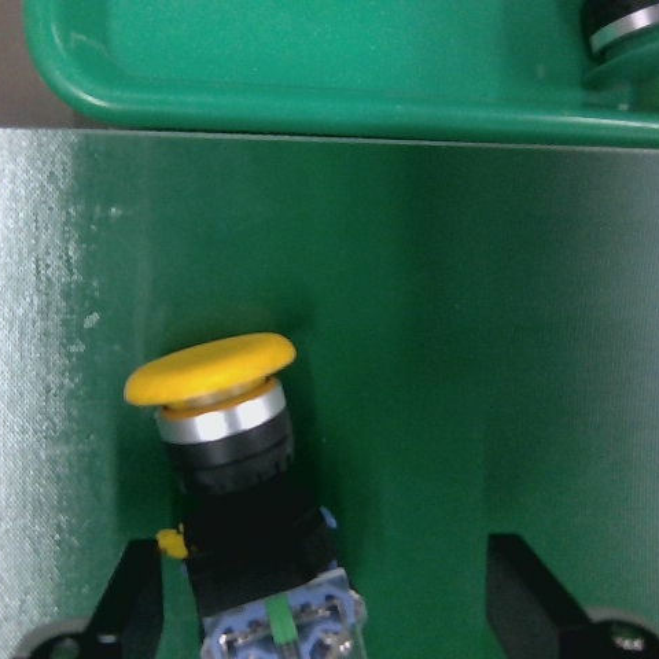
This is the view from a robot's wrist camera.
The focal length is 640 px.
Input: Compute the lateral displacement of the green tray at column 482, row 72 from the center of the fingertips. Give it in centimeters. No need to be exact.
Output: 6 centimeters right, approximately.
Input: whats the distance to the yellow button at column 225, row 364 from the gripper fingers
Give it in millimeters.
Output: Looks like 58 millimeters.
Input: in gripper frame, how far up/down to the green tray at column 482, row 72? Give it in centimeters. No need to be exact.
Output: Move 14 centimeters up.
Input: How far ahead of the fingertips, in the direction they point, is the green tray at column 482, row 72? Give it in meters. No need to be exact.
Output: Approximately 0.08 meters.
